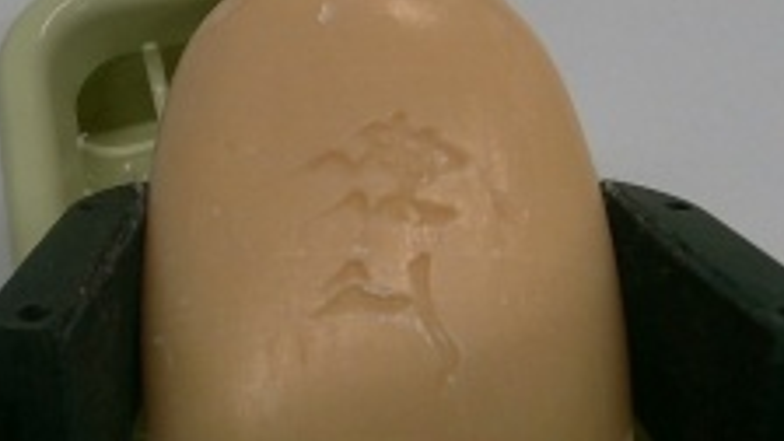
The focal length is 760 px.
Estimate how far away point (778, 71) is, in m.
0.163
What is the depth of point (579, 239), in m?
0.084
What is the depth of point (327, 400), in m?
0.072
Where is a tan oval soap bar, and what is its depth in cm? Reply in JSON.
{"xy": [390, 421], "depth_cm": 7.1}
